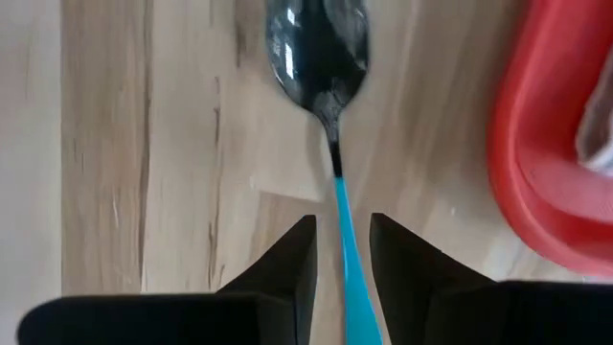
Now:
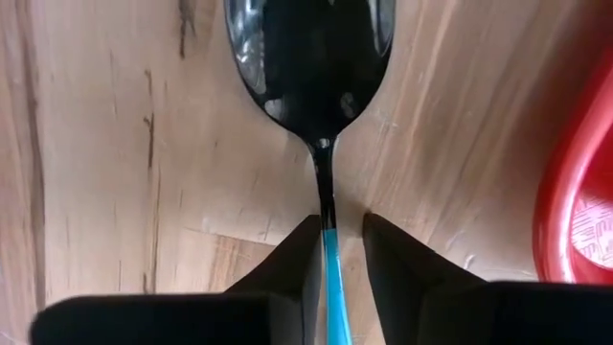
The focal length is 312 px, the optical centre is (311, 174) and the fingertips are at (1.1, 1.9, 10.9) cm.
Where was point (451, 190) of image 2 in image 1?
[431, 149]
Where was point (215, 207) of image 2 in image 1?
[260, 170]
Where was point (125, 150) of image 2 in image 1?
[201, 132]
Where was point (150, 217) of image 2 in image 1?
[215, 179]
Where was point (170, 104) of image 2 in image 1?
[230, 99]
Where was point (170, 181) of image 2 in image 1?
[230, 153]
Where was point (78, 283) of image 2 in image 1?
[165, 228]
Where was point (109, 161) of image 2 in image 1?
[190, 139]
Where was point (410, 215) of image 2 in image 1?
[402, 170]
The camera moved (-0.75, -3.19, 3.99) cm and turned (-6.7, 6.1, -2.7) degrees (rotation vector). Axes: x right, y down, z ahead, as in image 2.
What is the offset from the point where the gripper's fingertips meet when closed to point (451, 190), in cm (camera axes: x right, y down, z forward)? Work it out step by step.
Same point in image 1: (431, 149)
Lens distortion: small
With the camera's turn undone = (431, 149) rotated by (6.7, -6.1, 2.7) degrees = (398, 118)
Parallax in y = 118 − 190 = -72 px
Pixels from centre = 118 − 174 = -56 px
Depth = (focal length × move down − pixels from centre × move ahead) / parallax = (312 × (-3.19) − (-56) × 3.99) / (-72) = (-995.28 − (-223.44)) / (-72) = -771.84 / (-72) = 10.7 cm
Right of the camera = (x − centre x) × depth / focal length = (451 − 311) × 10.7 / 312 = 4.8 cm
Down from the camera = (y − centre y) × depth / focal length = (190 − 174) × 10.7 / 312 = 0.5 cm
From the fingertips = (right, down, depth) − fingertips = (4.8, 0.5, 10.7) − (1.1, 1.9, 10.9) = (3.7, -1.4, -0.2) cm
Would the fingertips close on that exact spot? maybe
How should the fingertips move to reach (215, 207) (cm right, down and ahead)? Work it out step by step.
Same point in image 1: (260, 170)
Lens distortion: small
With the camera's turn undone = (260, 170) rotated by (6.7, -6.1, 2.7) degrees = (226, 129)
Parallax in y = 129 − 207 = -78 px
Pixels from centre = 129 − 174 = -45 px
Depth = (focal length × move down − pixels from centre × move ahead) / parallax = (312 × (-3.19) − (-45) × 3.99) / (-78) = (-995.28 − (-179.55)) / (-78) = -815.73 / (-78) = 10.5 cm
Right of the camera = (x − centre x) × depth / focal length = (215 − 311) × 10.5 / 312 = -3.2 cm
Down from the camera = (y − centre y) × depth / focal length = (207 − 174) × 10.5 / 312 = 1.1 cm
From the fingertips = (right, down, depth) − fingertips = (-3.2, 1.1, 10.5) − (1.1, 1.9, 10.9) = (-4.3, -0.8, -0.4) cm
Would the fingertips close on that exact spot? maybe
